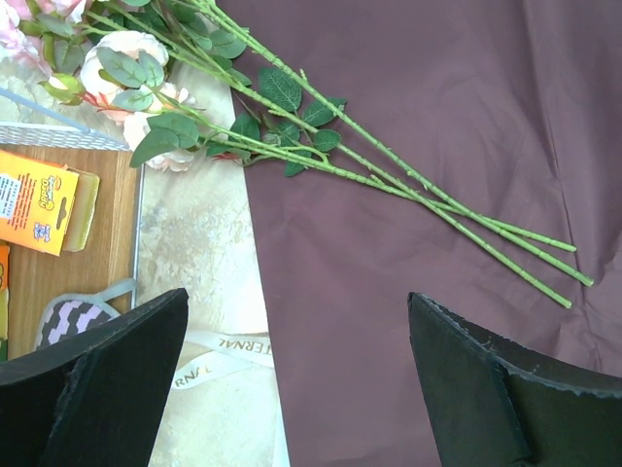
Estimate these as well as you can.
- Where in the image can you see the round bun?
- not found
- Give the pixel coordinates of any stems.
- x=389, y=157
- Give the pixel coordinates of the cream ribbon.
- x=224, y=355
